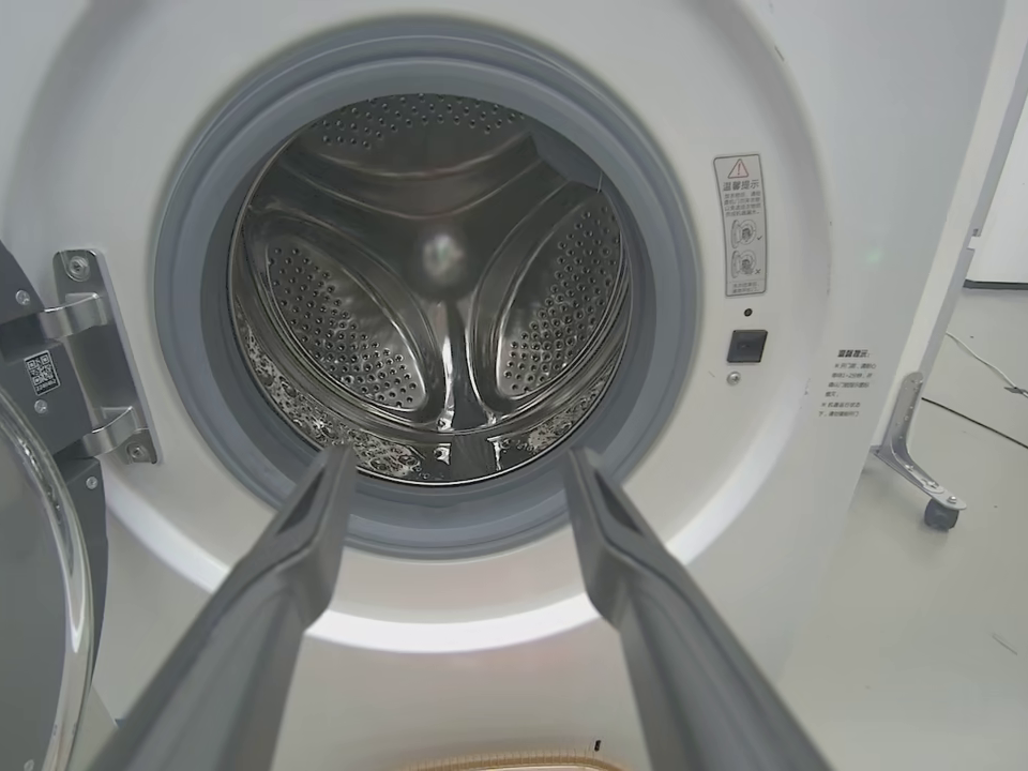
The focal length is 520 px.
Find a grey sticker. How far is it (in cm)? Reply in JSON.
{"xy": [738, 167], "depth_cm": 29.7}
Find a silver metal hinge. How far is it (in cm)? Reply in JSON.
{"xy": [76, 322], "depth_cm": 27.6}
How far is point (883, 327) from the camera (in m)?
0.313
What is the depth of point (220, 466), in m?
0.351
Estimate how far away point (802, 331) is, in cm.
32.5
